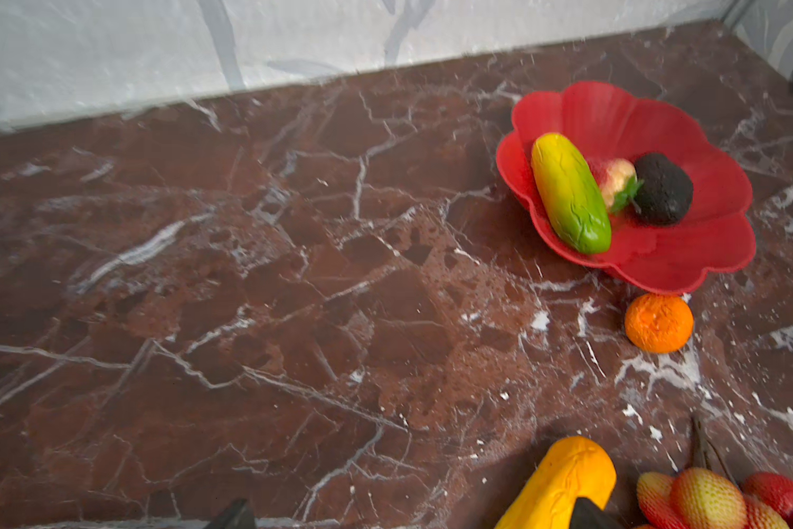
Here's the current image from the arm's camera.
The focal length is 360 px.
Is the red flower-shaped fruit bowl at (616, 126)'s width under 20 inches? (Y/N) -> Y.
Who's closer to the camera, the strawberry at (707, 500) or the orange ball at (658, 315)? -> Comparing the strawberry at (707, 500) with the orange ball at (658, 315), the nearer to the camera is the strawberry.
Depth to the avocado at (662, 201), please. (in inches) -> Measured from the camera, the avocado at (662, 201) is 13.4 inches away.
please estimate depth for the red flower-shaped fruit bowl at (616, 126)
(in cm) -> The distance from the camera to the red flower-shaped fruit bowl at (616, 126) is 41.2 centimeters.
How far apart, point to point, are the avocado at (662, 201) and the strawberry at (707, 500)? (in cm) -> The 3D distance between the avocado at (662, 201) and the strawberry at (707, 500) comes to 25.2 centimeters.
